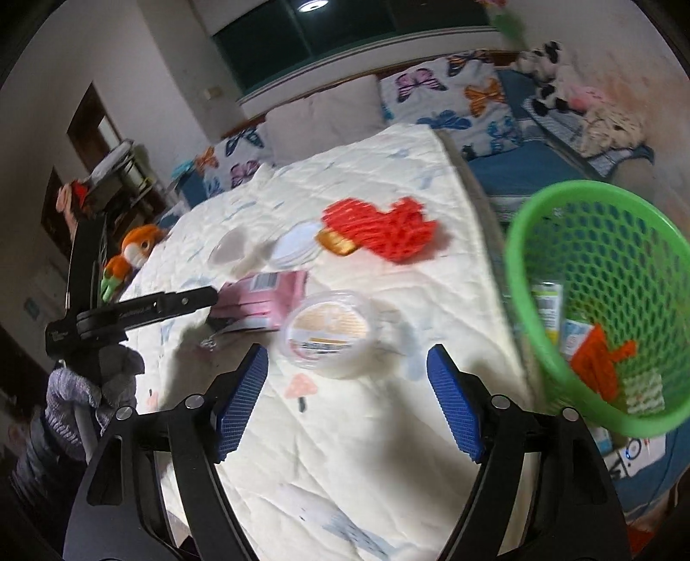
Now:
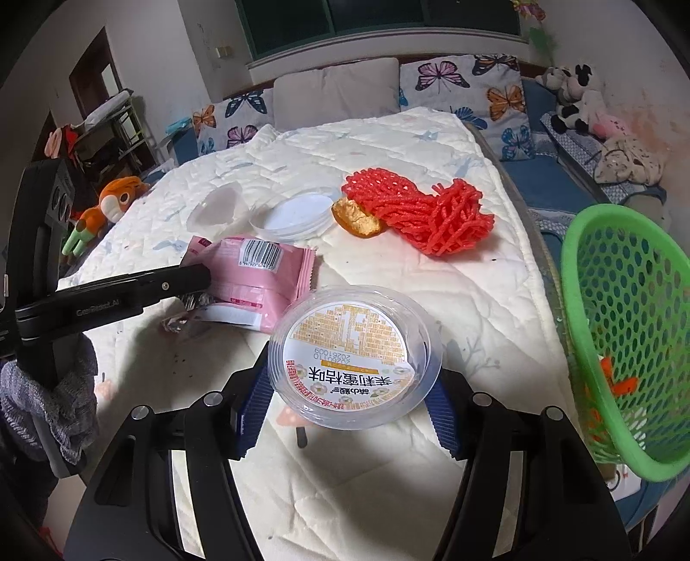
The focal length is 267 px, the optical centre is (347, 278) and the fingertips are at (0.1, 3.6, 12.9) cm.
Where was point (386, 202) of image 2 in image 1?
[352, 226]
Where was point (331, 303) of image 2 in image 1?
[315, 304]
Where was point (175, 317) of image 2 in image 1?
[207, 339]
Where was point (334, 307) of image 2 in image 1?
[317, 306]
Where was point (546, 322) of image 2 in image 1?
[490, 299]
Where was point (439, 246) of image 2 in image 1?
[394, 253]
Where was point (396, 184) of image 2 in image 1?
[361, 209]
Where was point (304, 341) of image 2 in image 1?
[300, 328]
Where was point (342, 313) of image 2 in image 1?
[323, 309]
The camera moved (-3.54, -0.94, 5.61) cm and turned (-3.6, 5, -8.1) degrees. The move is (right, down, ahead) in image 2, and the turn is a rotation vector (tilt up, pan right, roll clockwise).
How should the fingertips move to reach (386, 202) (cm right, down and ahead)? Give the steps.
In image 1: (352, 226)
Lens distortion: small
Without the rotation = (352, 226) rotated by (3.6, -5, 8.1) degrees = (337, 208)
Disparity in x = 337 - 386 = -49 px
Pixels from centre = 337 - 347 = -10 px
Depth = (focal length * move right - pixels from centre * move ahead) / disparity = (267 * (-3.54) - (-10) * 5.61) / (-49) = (-945.18 - (-56.1)) / (-49) = -889.08 / (-49) = 18.1 cm
Right of the camera ≈ 2.8 cm
Down from the camera ≈ -5.3 cm
From the fingertips = (right, down, depth) - fingertips = (2.8, -5.3, 18.1) - (0.1, 3.6, 12.9) = (2.7, -8.9, 5.2) cm
Between the fingers? no
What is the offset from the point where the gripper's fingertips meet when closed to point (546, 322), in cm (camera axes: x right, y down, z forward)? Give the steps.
In image 1: (490, 299)
Lens distortion: too large to triangulate
Estimated depth ≈ 12.9 cm
Right of the camera ≈ 12.3 cm
Down from the camera ≈ 2.7 cm
From the fingertips = (right, down, depth) - fingertips = (12.3, 2.7, 12.9) - (0.1, 3.6, 12.9) = (12.2, -0.9, 0.0) cm
Between the fingers? no
